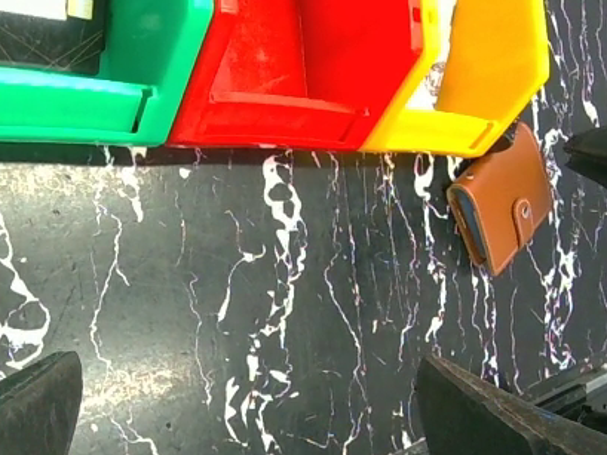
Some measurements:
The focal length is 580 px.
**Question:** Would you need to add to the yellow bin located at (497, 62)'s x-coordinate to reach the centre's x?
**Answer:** No.

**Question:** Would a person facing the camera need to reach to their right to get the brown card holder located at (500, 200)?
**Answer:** No.

